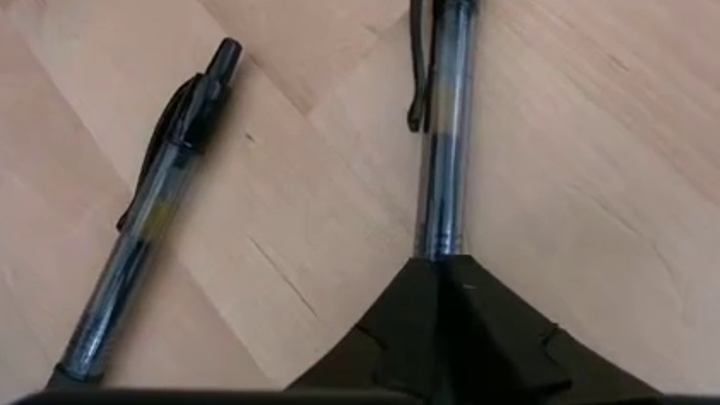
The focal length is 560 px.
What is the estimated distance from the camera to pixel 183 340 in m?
0.138

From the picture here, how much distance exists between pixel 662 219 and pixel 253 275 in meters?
0.091

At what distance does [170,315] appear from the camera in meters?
0.141

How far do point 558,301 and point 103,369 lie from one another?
0.365 ft

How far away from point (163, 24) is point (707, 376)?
154mm

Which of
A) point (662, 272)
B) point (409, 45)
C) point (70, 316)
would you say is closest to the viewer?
point (662, 272)

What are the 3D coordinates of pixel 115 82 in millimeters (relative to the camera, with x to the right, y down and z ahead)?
(-68, -33, 156)

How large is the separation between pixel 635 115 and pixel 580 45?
1.9 cm

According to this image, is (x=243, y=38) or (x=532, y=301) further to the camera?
(x=243, y=38)

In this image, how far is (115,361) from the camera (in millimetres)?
144

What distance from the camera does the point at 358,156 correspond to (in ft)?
0.426

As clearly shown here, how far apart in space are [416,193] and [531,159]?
2.6 cm

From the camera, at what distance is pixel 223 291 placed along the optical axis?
0.448ft

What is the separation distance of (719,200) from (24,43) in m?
0.189

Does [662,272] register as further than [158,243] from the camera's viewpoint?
No

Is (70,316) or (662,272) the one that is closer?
(662,272)

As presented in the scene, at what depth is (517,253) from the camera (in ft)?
0.378

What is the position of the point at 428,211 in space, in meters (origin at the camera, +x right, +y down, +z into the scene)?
(0.015, 0.002, 0.117)

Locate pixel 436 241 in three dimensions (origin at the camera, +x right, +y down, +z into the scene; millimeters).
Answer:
(16, 8, 115)

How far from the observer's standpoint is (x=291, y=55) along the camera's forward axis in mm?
139

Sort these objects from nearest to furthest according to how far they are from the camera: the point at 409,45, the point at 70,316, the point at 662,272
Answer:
the point at 662,272, the point at 409,45, the point at 70,316

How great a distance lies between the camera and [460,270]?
0.095 m

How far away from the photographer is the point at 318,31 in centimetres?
13.7
